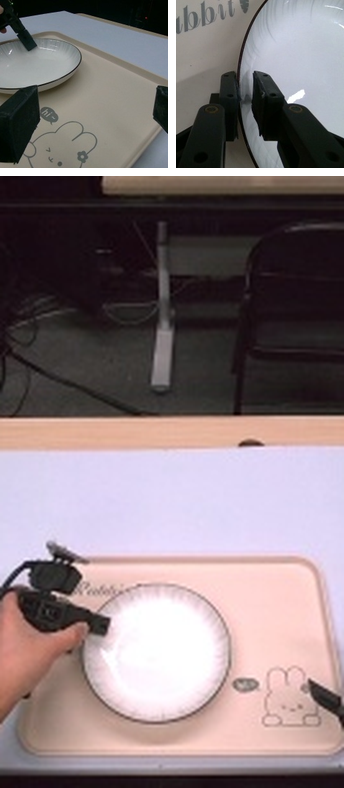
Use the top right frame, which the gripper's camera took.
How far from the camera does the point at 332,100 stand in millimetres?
150

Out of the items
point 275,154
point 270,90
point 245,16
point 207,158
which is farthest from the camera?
point 245,16

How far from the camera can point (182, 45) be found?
10.2 cm

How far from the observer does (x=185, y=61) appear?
0.10 meters

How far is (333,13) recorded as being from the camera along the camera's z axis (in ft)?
0.47

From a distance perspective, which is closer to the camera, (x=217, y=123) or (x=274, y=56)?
(x=217, y=123)

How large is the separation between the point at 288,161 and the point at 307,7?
110 mm

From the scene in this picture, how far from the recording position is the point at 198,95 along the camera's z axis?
0.10 metres

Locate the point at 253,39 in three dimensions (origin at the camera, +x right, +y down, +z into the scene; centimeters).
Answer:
(-0.5, -2.8, 10.3)

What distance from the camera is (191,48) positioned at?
0.344 feet

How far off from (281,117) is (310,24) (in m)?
0.09

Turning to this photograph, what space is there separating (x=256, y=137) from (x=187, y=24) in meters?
0.09

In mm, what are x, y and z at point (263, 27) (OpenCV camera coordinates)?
(2, -37, 108)

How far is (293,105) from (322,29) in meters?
0.09

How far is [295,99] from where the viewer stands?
12.8 cm

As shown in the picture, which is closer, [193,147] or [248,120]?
[193,147]

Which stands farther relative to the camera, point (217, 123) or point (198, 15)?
point (198, 15)

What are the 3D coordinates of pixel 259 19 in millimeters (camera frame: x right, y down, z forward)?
(-1, -41, 104)

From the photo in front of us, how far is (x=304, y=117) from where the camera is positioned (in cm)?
7.3

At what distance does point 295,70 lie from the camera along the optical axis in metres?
0.13

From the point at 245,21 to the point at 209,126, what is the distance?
9.3cm

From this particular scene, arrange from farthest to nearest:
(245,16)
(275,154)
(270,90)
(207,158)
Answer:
(245,16) → (275,154) → (270,90) → (207,158)

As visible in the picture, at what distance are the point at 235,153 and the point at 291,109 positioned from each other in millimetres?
62
